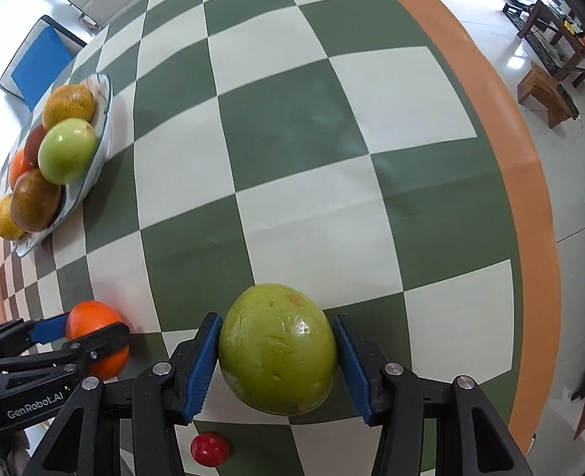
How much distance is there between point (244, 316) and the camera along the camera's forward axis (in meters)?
0.095

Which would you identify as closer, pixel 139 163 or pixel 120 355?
pixel 120 355

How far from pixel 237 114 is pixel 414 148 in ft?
0.354

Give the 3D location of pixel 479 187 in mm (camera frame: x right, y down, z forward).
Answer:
(108, -30, 115)

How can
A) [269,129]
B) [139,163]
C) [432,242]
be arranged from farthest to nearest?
1. [139,163]
2. [269,129]
3. [432,242]

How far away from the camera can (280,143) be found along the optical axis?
140mm

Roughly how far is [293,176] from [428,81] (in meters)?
0.109

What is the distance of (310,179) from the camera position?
0.135m

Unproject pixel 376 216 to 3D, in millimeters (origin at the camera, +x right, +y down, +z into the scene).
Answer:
(44, -12, 128)

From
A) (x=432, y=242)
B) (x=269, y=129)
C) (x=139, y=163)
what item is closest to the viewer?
(x=432, y=242)

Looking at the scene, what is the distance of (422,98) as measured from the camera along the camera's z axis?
12.3cm

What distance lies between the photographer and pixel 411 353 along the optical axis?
12.0 centimetres

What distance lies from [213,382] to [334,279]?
4.13 inches

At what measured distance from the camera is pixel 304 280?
0.134 meters

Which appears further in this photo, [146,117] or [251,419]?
[146,117]

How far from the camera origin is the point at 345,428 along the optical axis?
12.4cm

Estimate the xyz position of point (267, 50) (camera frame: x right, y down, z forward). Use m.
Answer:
(-0.015, -0.133, 0.145)

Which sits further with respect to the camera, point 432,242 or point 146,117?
point 146,117

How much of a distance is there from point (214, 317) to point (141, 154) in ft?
0.457

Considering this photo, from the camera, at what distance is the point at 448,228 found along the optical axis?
0.391 ft

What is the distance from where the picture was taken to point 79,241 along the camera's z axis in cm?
17.7

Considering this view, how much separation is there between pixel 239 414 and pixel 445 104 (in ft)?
0.786

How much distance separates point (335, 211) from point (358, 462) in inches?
6.66
